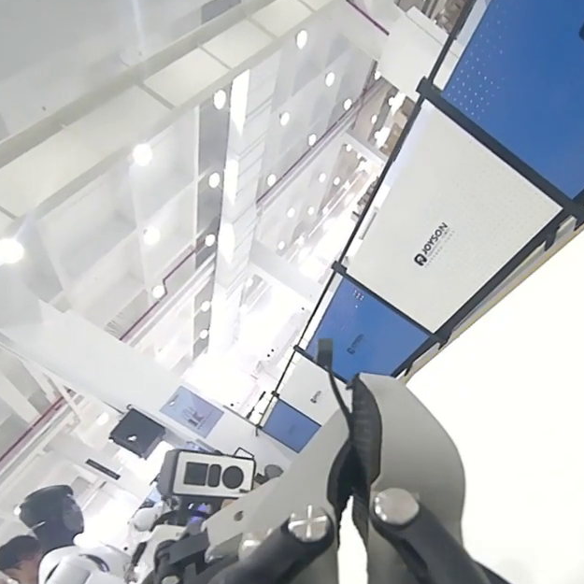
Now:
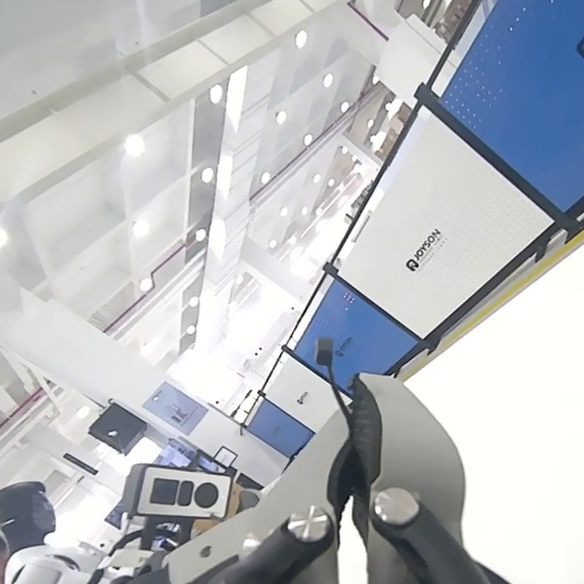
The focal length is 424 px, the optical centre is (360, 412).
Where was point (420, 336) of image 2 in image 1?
[431, 331]
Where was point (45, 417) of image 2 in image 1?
[67, 425]
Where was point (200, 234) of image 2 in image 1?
[209, 239]
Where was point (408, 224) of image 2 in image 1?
[415, 219]
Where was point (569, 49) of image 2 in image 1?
[571, 34]
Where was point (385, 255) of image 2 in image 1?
[393, 251]
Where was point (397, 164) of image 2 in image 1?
[402, 159]
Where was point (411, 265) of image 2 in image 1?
[419, 260]
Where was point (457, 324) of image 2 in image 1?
[467, 317]
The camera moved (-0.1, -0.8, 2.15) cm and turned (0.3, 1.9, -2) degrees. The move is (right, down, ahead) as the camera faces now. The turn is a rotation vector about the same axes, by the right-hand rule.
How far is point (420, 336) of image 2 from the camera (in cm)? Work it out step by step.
Same point in image 1: (431, 331)
Lens distortion: small
Corrected for the turn = (431, 331) rotated by (-0.3, -1.9, 2) degrees = (419, 336)
Parallax in x = 419 − 420 = -1 px, too small to triangulate
Depth ≈ 322.1 cm
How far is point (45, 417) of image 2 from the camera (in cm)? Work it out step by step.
Same point in image 1: (67, 425)
Lens distortion: too large to triangulate
Depth ≈ 734.5 cm
